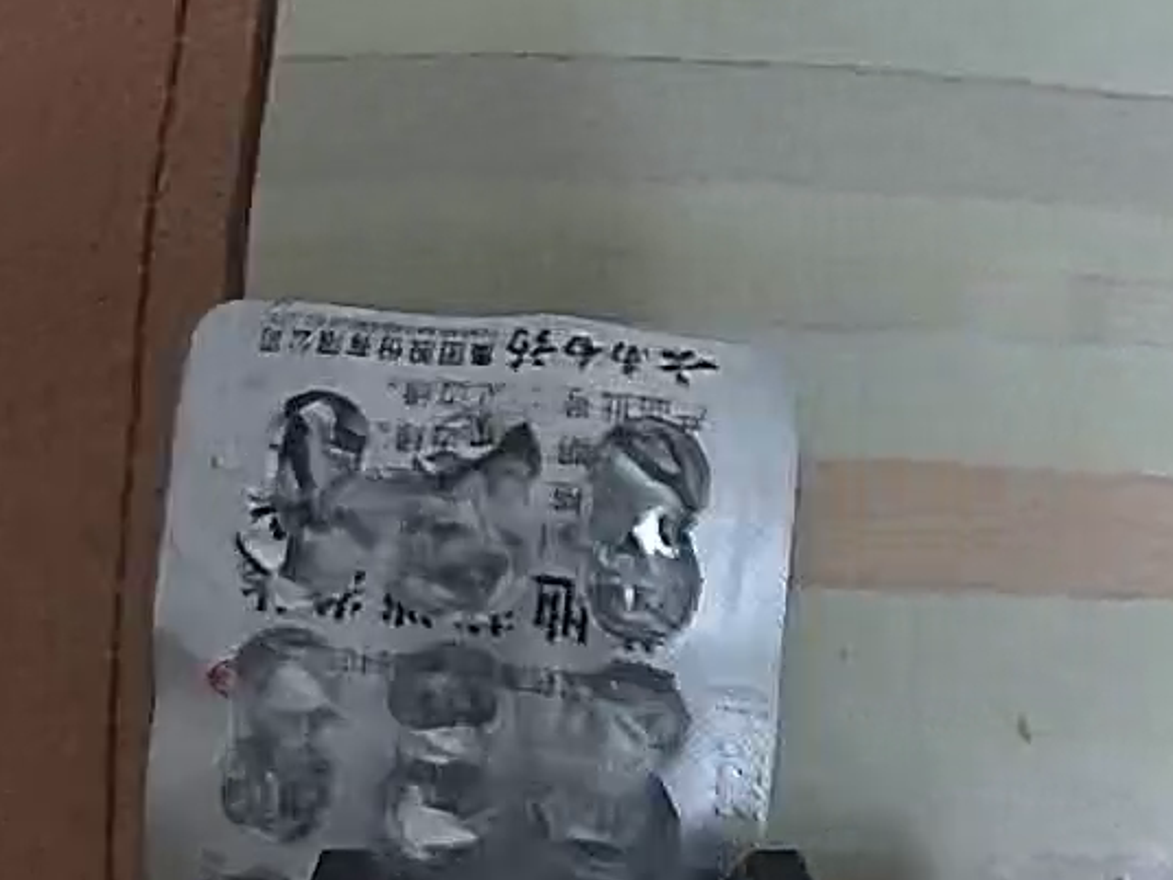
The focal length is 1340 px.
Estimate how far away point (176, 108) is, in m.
0.14
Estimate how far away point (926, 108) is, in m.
0.14
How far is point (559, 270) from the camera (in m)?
0.14
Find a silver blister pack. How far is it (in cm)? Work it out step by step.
Pixel: (473, 568)
Opposite edges: (148, 801), (741, 850)
Apparent size = sqrt((741 - 148)**2 + (850 - 801)**2) = 595 px
Physical size ~ 5.7 cm
Depth = focal length * physical size / apparent size = 1340 * 5.7 / 595 = 12.8 cm
